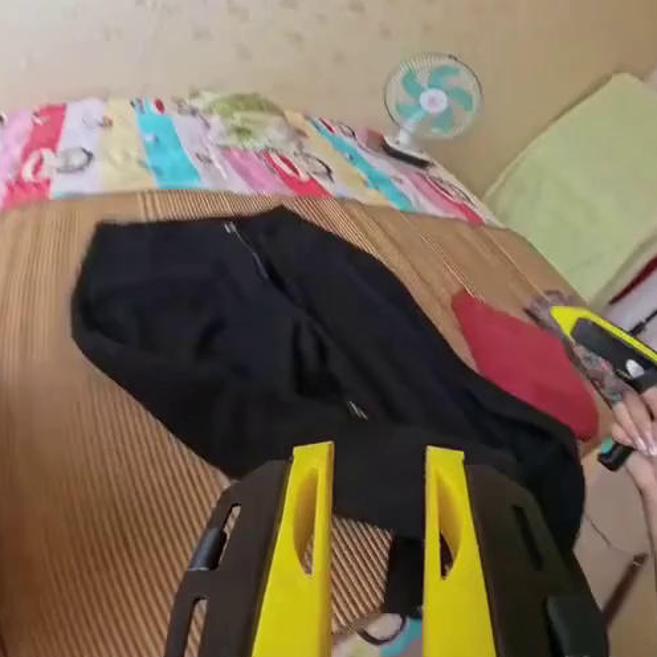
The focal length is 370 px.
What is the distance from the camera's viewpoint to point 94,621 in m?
0.21

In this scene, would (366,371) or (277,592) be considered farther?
(366,371)

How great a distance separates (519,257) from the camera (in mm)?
1141

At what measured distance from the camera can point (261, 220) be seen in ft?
2.32

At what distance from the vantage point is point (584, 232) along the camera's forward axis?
5.748ft

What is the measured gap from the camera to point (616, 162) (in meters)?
1.59

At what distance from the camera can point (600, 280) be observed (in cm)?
169.3

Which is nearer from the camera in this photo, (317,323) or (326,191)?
(317,323)

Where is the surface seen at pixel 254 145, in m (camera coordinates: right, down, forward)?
(-0.225, -0.555, 1.091)

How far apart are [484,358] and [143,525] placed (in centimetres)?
59.0

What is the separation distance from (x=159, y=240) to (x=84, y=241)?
0.408 feet

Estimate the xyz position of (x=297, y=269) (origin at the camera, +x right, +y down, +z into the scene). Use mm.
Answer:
(-50, -95, 613)

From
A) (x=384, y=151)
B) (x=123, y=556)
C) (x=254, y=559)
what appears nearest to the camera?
(x=254, y=559)

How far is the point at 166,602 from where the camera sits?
0.774ft

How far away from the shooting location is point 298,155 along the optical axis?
1.13 m

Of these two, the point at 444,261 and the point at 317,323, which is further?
the point at 444,261

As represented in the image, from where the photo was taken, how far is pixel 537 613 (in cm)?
5.1

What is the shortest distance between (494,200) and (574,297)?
130.2 centimetres

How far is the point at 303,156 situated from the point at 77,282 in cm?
83.8

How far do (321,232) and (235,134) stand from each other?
62.1 cm

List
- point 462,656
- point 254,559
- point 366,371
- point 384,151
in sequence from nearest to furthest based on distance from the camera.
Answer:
1. point 462,656
2. point 254,559
3. point 366,371
4. point 384,151

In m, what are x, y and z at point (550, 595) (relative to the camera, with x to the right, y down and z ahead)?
(0.046, 0.053, 0.055)

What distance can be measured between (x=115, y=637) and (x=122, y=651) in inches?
0.47
